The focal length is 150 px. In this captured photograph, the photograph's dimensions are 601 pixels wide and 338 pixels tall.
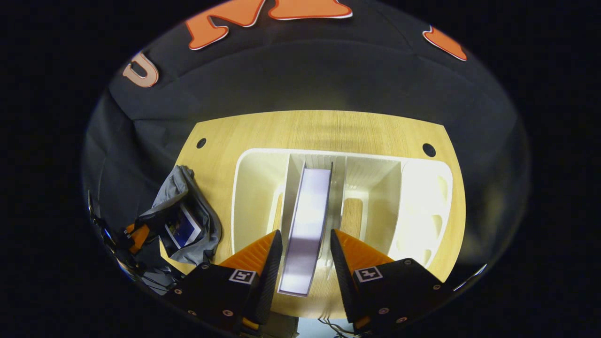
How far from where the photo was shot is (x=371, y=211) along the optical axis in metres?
0.29

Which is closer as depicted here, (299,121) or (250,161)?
(250,161)

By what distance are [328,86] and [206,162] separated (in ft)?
1.70

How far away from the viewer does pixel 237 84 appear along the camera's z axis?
0.36 metres

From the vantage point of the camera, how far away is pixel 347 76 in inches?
12.05

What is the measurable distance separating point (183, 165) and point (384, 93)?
2.717ft

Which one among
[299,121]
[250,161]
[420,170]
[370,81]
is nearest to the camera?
[420,170]

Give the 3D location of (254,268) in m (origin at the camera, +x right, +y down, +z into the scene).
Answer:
(-0.030, 0.068, 0.075)

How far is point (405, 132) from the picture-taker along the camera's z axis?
38.7 cm

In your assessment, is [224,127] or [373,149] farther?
[224,127]

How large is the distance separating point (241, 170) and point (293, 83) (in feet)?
1.05

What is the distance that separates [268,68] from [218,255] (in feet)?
2.07

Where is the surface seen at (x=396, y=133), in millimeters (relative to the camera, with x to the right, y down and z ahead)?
(299, -141, 391)

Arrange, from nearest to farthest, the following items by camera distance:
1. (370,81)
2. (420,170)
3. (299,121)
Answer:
(420,170)
(370,81)
(299,121)

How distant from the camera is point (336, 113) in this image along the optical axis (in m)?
0.47

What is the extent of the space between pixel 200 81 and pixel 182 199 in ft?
1.51

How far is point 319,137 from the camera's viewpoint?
43.9 centimetres

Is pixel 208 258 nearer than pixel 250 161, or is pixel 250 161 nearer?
pixel 250 161

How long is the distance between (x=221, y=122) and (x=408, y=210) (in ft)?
2.37

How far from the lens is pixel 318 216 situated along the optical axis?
126 mm

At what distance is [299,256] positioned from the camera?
0.362 feet

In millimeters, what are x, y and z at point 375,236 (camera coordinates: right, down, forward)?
(140, 136, 237)

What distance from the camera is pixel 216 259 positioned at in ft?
1.14
